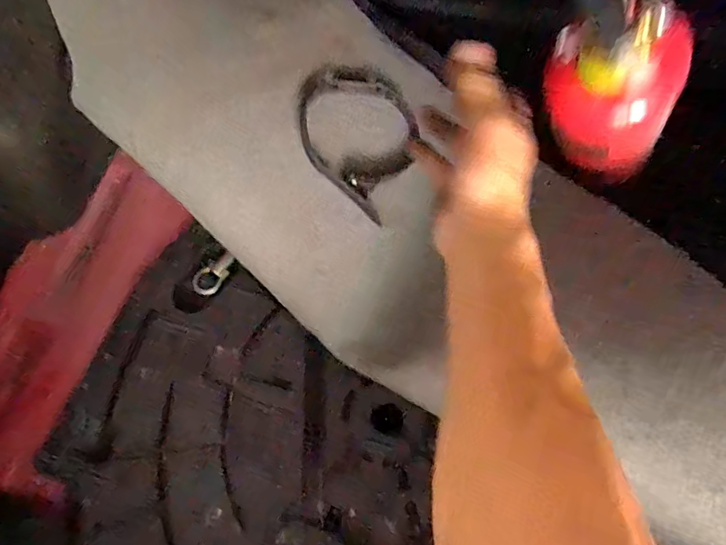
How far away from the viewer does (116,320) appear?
2.094ft

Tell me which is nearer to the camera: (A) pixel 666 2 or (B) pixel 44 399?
(A) pixel 666 2

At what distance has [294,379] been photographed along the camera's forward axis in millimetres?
602

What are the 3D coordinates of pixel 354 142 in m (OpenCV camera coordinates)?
(-0.012, -0.173, 0.592)

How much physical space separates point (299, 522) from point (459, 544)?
15.81 inches

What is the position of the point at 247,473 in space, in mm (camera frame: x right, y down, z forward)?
(-148, 257, 558)

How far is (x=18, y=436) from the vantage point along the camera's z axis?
0.590 m

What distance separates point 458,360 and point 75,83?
63.7cm

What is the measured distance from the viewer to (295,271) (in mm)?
588

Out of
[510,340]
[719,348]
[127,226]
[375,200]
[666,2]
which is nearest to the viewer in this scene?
[510,340]

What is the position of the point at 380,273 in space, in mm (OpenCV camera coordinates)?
(22, 2, 587)

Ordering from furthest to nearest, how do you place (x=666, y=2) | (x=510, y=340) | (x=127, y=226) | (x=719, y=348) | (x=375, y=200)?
1. (x=127, y=226)
2. (x=375, y=200)
3. (x=719, y=348)
4. (x=666, y=2)
5. (x=510, y=340)

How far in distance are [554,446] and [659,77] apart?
0.346 metres

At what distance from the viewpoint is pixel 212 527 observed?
0.524 meters

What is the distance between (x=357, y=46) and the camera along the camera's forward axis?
0.636m

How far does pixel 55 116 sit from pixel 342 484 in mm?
663

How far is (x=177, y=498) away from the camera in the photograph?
54.0cm

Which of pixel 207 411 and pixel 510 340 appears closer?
pixel 510 340

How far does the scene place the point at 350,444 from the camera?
573 mm

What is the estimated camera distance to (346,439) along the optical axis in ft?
1.889

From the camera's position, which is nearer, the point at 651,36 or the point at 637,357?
the point at 651,36

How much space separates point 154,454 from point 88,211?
0.414 metres

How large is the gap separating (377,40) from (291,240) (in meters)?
0.320
